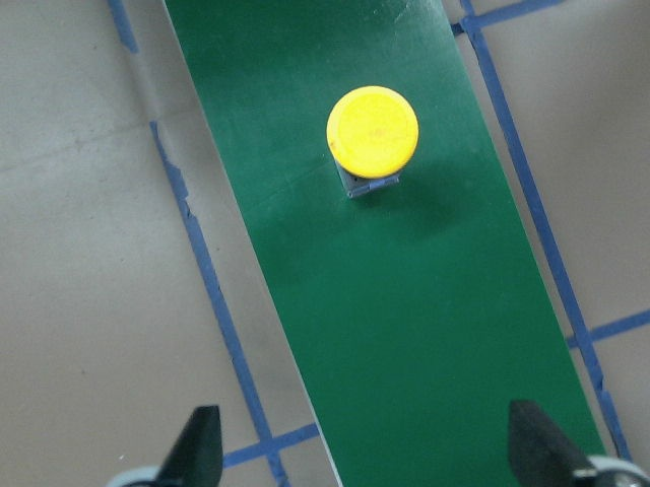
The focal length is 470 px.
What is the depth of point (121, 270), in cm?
34.3
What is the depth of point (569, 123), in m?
0.341
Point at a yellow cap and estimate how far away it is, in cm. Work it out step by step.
Position in the image: (373, 122)
Opposite edges: (372, 86), (372, 178)
Span in the image = 178 - 86 = 92 px
Real span ≈ 4.2 cm
Distance from the camera = focal length · real span / span in the image = 470 · 4.2 / 92 = 21.5 cm
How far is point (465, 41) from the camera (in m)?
0.341
